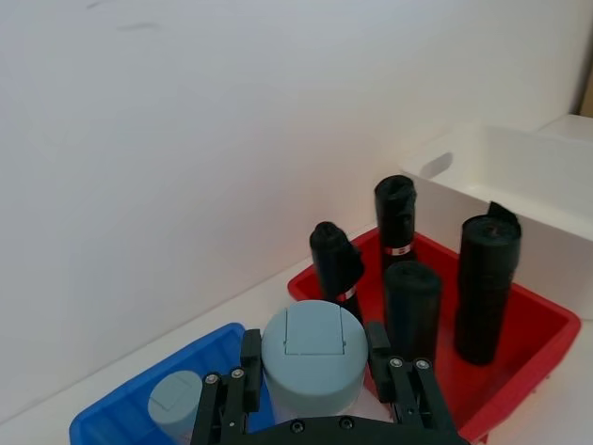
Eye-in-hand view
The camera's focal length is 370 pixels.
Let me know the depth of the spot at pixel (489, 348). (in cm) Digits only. 36.4
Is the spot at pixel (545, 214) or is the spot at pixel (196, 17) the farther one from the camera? spot at pixel (545, 214)
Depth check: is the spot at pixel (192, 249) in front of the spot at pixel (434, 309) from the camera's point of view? no
